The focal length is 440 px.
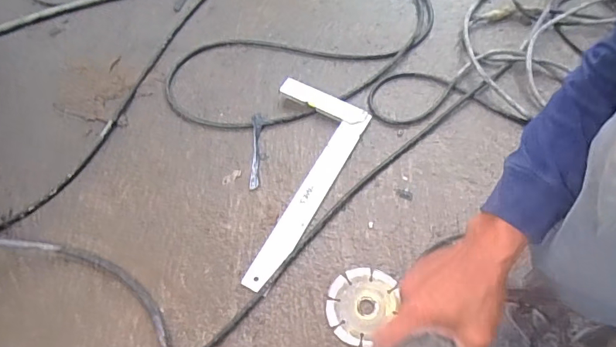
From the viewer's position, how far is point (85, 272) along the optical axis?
636 millimetres

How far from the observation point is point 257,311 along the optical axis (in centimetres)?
59.8

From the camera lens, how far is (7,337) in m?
0.596

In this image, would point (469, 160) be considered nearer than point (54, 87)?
Yes

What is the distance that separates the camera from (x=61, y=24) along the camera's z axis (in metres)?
0.950

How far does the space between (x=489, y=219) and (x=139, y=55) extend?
741 mm

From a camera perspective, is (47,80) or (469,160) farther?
(47,80)

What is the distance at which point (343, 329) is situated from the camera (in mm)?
583

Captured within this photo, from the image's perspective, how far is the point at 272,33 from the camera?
3.002 feet

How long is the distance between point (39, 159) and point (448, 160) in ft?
2.242

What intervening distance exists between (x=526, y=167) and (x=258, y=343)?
1.269 ft

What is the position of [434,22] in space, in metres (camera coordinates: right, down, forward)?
(0.257, -0.307, 0.904)

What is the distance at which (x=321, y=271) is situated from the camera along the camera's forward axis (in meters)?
0.629

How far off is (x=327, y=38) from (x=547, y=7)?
454 mm

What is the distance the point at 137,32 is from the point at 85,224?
444 mm

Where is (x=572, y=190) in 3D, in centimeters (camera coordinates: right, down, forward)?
(23.3, 1.5, 39.1)

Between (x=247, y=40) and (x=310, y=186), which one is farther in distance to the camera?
(x=247, y=40)

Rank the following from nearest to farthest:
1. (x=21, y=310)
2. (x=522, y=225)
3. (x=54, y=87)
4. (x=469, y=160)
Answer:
(x=522, y=225) < (x=21, y=310) < (x=469, y=160) < (x=54, y=87)

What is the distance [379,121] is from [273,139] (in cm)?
18.6

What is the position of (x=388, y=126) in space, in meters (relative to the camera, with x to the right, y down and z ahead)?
(0.139, -0.081, 0.768)

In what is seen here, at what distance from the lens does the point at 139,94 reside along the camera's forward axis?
2.721 ft

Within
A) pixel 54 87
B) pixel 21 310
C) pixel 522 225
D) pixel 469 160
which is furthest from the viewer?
pixel 54 87

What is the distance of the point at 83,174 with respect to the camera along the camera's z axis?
0.734 m
